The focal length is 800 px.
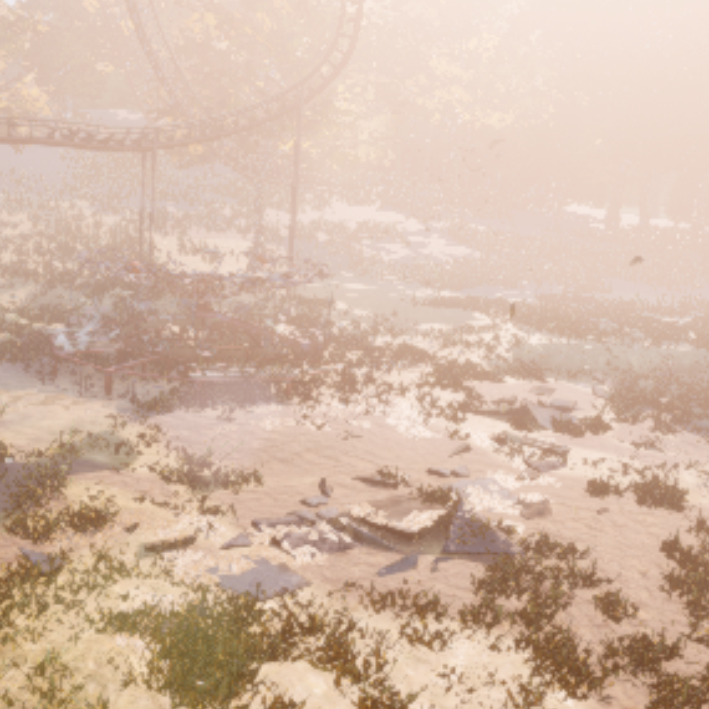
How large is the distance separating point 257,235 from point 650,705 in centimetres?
4442

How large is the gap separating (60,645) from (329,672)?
4.04 meters

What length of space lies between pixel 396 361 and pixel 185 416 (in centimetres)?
1216

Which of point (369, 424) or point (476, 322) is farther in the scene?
point (476, 322)

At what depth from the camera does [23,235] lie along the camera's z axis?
176 ft

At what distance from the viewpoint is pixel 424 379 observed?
3148 cm

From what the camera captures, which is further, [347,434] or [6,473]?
[347,434]

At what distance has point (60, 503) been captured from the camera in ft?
57.0

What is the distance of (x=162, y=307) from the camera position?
4234 cm

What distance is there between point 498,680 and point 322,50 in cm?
4256

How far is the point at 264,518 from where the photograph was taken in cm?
1795

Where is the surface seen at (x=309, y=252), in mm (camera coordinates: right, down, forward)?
(-3508, -7841, 58642)

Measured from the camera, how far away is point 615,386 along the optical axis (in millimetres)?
33711

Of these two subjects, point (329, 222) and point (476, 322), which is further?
point (329, 222)

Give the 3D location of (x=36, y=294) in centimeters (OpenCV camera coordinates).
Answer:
(-1784, -346, 4299)

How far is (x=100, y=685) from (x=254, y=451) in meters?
11.3

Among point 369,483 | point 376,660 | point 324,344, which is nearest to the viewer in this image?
point 376,660

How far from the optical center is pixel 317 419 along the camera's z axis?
2492 cm

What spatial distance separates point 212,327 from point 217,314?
6353 mm

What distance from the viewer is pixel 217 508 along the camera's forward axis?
60.6 ft

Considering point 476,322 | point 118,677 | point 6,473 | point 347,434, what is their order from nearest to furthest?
1. point 118,677
2. point 6,473
3. point 347,434
4. point 476,322

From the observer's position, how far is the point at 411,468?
73.1 ft

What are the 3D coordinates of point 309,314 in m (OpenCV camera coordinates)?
(-2.48, -2.28, 41.58)
